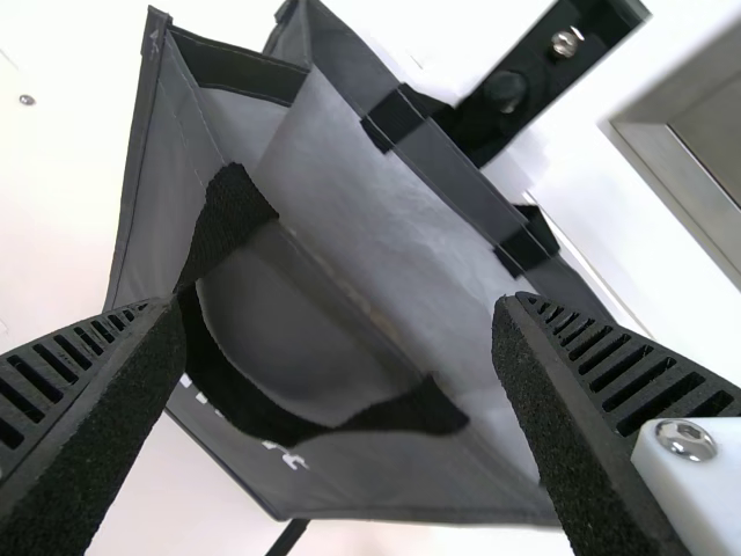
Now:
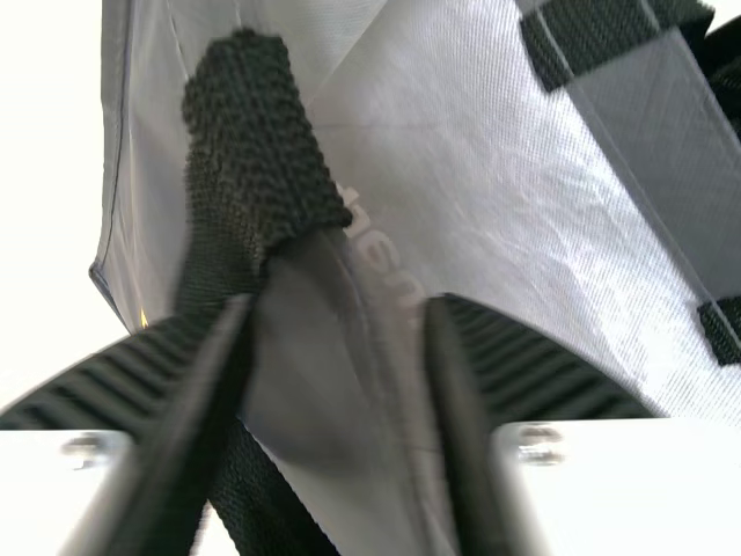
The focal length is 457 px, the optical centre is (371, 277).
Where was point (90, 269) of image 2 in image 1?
hidden
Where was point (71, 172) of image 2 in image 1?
[65, 264]
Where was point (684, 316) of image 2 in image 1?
[492, 259]
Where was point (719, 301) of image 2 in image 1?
[500, 244]
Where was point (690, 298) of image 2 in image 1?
[489, 246]
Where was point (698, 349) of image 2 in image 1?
[505, 276]
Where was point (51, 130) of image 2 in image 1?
[43, 234]
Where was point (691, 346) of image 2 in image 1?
[501, 275]
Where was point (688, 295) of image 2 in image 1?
[488, 245]
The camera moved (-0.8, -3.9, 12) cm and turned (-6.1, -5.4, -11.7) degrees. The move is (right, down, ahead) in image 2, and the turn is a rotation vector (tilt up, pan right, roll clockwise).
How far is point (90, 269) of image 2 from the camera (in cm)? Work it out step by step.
In image 1: hidden, so can't triangulate
Depth by eye ≈ 39.3 cm
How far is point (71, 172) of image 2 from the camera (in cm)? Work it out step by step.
In image 1: (65, 264)
Lens distortion: small
Without the rotation = (65, 264) rotated by (6.1, 5.4, 11.7) degrees = (133, 162)
Shift in x = 133 − 71 = 62 px
Pixels from centre = 133 − 371 = -238 px
Depth = (focal length × move right − pixels from centre × move ahead) / shift = (457 × (-0.8) − (-238) × 12) / 62 = (-365.6 − (-2856)) / 62 = 2490.4 / 62 = 40.2 cm
